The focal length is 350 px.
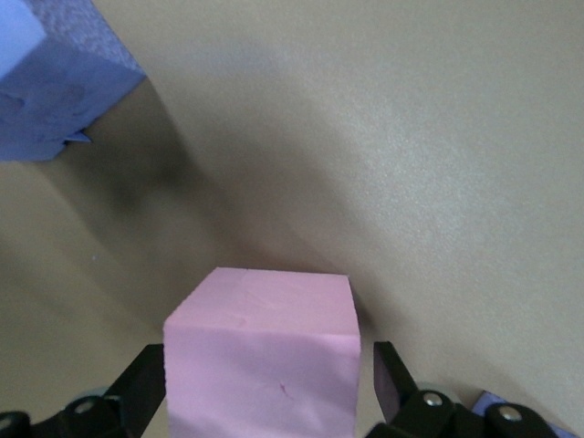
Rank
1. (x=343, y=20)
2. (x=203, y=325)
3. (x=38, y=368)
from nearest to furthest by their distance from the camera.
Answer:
(x=203, y=325) < (x=343, y=20) < (x=38, y=368)

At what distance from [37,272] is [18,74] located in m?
0.11

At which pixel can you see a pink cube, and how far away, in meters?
(260, 350), 0.106 meters

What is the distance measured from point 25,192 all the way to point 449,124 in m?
0.20

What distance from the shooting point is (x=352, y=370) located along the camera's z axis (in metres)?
0.11

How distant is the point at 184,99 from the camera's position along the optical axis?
0.15 meters

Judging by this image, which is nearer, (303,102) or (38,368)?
(303,102)

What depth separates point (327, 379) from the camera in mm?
107

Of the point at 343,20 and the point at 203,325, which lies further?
the point at 343,20

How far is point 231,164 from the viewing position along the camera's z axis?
157 mm

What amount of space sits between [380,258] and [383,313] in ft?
0.09

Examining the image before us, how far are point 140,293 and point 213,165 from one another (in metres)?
0.07

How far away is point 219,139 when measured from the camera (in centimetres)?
15.6

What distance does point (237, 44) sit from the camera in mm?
148

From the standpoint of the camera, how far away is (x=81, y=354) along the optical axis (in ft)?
0.59

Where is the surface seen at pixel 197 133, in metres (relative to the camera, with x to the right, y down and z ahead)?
(-0.043, -0.038, 0.156)

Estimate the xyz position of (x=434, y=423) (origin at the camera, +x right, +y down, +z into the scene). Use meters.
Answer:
(0.038, 0.055, 0.094)

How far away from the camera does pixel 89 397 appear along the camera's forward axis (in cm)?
10.8
